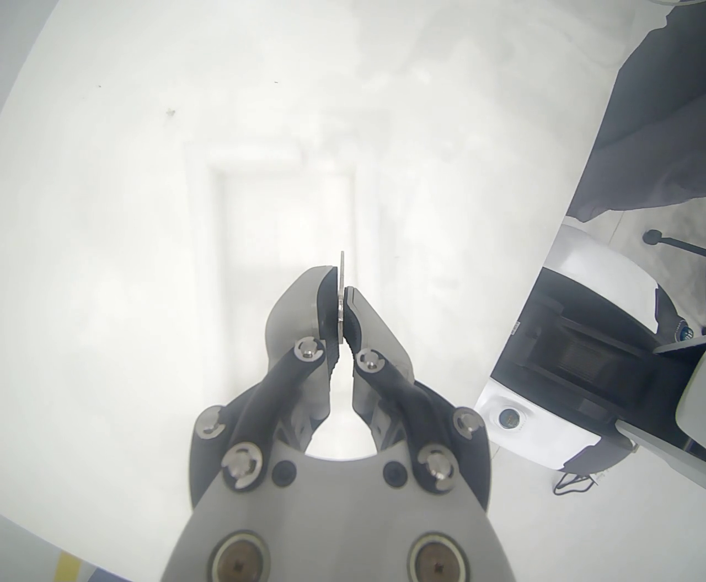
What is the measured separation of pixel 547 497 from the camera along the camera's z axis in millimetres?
1079

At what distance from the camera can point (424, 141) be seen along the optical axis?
0.267 meters

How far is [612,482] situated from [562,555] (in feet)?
1.445

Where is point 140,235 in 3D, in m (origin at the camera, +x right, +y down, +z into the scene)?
(-0.200, -0.054, 0.253)

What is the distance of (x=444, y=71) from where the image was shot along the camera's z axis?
0.263m

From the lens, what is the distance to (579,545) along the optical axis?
1.130 m

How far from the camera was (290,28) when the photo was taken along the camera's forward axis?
248 millimetres

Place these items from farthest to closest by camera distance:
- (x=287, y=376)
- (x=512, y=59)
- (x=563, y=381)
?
1. (x=563, y=381)
2. (x=512, y=59)
3. (x=287, y=376)

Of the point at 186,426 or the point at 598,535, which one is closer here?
the point at 186,426

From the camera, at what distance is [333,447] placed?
0.286 meters

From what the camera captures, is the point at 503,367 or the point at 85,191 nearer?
the point at 85,191

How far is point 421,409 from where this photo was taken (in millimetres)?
72

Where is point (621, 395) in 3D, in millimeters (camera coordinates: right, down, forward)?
(657, 249, 571)

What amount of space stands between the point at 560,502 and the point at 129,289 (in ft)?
5.722

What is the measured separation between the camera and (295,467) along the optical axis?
2.38 inches

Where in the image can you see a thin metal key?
[341,271]

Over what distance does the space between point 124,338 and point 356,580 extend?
311 millimetres

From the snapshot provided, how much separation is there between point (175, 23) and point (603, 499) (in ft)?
6.811
